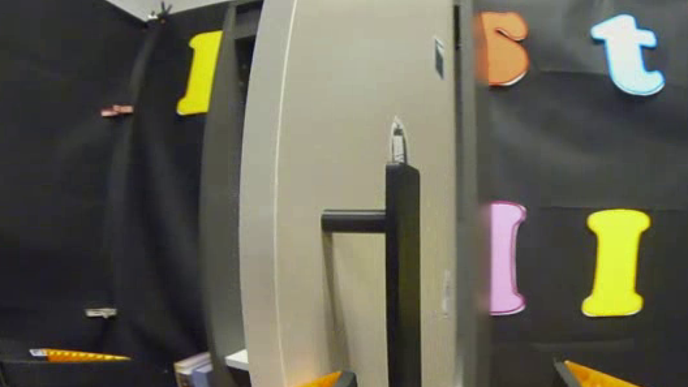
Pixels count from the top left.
What's farther from the viewpoint: the surface at <200, 77> or the surface at <515, 265>? Reply in plain English.
The surface at <200, 77> is the more distant one.

What is the distance between the surface at <515, 265> and the surface at <620, 207>, measured point to point (inches)? Reply in plain English.
That's roughly 11.4 in.

What's the distance from my viewpoint to the surface at <527, 133> (inches)? Reply in plain English.
34.8 in, roughly.

